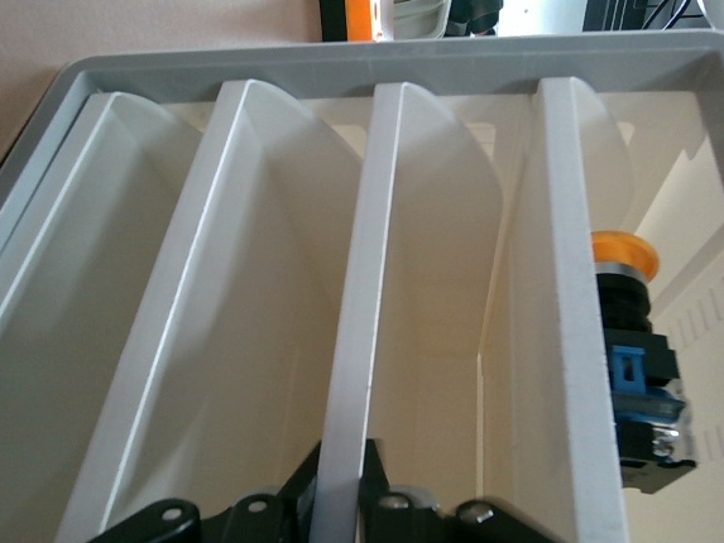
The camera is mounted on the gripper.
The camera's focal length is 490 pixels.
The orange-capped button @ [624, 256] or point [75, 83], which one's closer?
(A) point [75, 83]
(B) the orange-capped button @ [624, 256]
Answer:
B
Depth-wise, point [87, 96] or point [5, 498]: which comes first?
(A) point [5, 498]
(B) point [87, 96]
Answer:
A
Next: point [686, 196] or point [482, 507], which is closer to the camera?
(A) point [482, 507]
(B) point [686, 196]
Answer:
A
